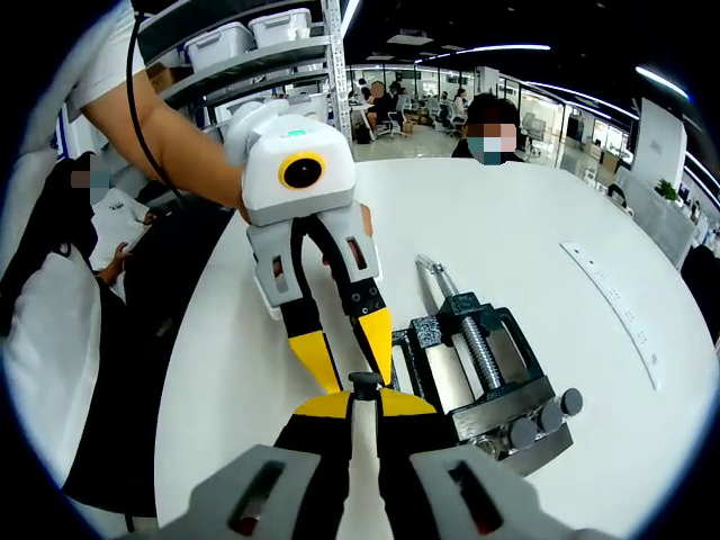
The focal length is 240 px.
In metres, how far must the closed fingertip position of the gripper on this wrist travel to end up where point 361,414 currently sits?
0.056

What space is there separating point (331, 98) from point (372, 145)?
2724 mm

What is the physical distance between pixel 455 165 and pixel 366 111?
12.051 ft

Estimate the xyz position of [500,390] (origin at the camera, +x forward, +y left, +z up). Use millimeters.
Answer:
(126, -90, -75)

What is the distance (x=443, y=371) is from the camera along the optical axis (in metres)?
0.157

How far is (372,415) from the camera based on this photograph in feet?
0.524

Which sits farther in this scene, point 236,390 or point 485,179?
point 485,179

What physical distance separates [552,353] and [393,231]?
0.259m

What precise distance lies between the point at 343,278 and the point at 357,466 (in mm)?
138

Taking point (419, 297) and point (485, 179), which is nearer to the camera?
point (419, 297)

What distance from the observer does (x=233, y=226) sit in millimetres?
392

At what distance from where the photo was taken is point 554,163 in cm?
314.9

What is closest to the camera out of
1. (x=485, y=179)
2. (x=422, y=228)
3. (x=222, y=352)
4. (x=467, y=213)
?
(x=222, y=352)

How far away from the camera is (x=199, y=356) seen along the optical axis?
7.90 inches

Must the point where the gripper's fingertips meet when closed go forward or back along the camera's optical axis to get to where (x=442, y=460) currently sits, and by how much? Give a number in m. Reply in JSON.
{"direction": "back", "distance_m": 0.076}

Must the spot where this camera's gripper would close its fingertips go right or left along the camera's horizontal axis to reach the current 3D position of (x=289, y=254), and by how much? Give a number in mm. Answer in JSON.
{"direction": "left", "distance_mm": 54}

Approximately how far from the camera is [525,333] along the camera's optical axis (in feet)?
0.636

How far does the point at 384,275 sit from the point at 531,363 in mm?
183

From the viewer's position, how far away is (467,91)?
3585 millimetres

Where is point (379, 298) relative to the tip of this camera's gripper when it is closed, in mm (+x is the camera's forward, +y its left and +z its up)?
(28, -6, 48)

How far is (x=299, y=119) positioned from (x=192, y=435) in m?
0.270

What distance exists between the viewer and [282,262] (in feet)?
0.497

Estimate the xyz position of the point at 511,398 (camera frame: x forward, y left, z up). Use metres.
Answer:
(0.117, -0.095, -0.078)

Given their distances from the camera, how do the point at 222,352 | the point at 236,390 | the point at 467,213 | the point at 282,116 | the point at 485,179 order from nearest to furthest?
1. the point at 282,116
2. the point at 236,390
3. the point at 222,352
4. the point at 467,213
5. the point at 485,179

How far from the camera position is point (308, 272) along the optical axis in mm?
281

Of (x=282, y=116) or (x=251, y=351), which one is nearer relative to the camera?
(x=282, y=116)

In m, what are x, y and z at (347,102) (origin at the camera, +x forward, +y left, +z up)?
(0.814, 0.072, 0.747)
